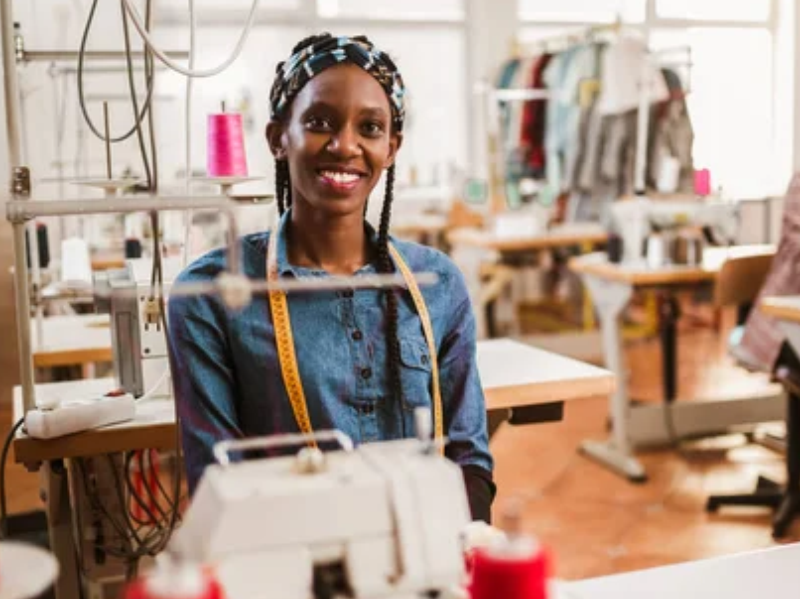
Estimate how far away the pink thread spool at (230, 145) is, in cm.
253.5
